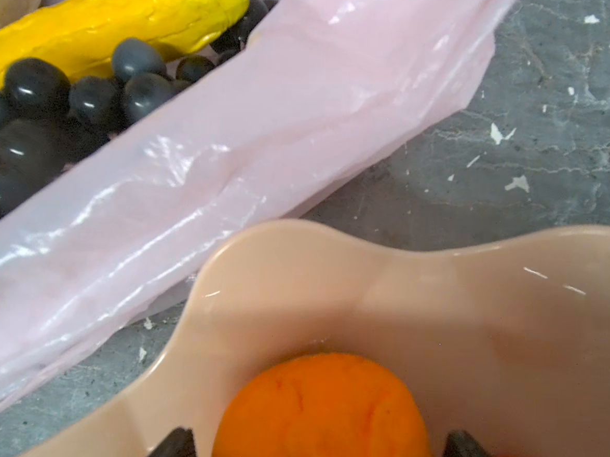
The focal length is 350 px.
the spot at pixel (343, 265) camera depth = 0.10 m
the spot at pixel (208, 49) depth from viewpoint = 0.16 m
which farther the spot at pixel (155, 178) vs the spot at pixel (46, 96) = the spot at pixel (46, 96)
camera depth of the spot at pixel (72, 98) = 0.12 m
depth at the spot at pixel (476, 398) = 0.12 m
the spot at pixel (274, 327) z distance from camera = 0.11 m
